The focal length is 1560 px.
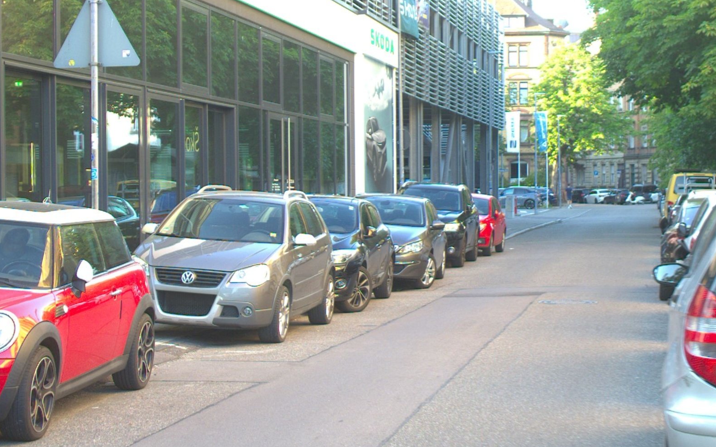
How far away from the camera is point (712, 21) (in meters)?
42.8

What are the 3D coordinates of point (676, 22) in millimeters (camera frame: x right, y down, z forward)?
(8679, -5456, 42642)

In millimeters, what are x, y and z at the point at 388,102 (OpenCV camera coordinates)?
(787, -3154, 40860)

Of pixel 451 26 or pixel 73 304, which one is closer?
pixel 73 304

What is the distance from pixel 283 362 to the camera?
46.3ft

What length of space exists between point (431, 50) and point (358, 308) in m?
31.2

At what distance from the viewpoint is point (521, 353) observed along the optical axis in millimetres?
14579

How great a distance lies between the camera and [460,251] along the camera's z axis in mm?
31038

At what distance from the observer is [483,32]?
64.0 m

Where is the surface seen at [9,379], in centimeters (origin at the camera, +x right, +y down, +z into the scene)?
(-209, 93, 935)

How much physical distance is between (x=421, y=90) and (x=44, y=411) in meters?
42.3

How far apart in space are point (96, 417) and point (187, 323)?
171 inches

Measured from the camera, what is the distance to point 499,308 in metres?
20.5

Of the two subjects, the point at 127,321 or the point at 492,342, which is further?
the point at 492,342

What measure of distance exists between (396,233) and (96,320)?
473 inches

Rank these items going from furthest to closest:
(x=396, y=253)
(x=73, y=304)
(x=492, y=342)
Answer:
1. (x=396, y=253)
2. (x=492, y=342)
3. (x=73, y=304)

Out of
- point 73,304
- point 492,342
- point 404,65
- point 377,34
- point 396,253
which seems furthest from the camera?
point 404,65

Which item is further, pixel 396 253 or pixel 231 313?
pixel 396 253

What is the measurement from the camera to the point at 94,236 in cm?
1131

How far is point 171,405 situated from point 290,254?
4635 millimetres

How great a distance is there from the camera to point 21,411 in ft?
31.3

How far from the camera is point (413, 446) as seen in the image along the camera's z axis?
30.7 feet

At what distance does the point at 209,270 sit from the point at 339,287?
3.21m
